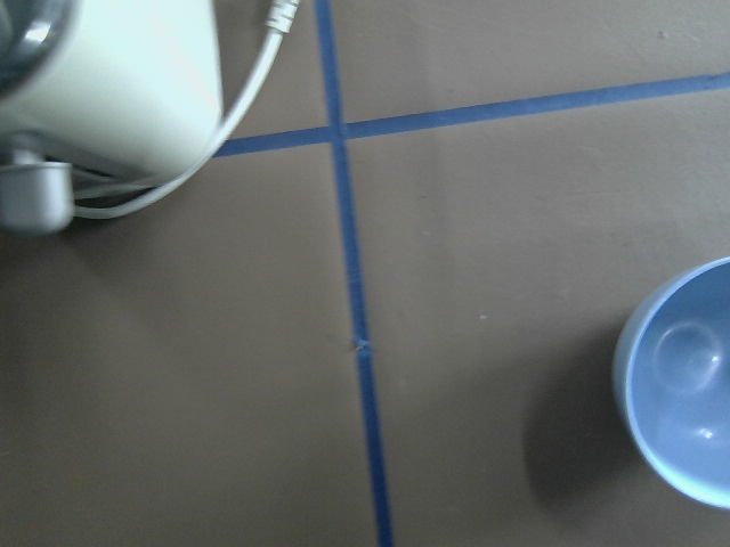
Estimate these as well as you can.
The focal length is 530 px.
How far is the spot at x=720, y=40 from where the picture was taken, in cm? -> 31.9 centimeters
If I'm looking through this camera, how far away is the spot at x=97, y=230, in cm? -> 33.0 centimeters
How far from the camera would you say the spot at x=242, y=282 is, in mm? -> 329 millimeters
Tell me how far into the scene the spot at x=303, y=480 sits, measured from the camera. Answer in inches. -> 13.1 inches
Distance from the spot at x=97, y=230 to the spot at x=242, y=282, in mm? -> 96 millimeters
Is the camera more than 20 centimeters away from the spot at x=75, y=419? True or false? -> true
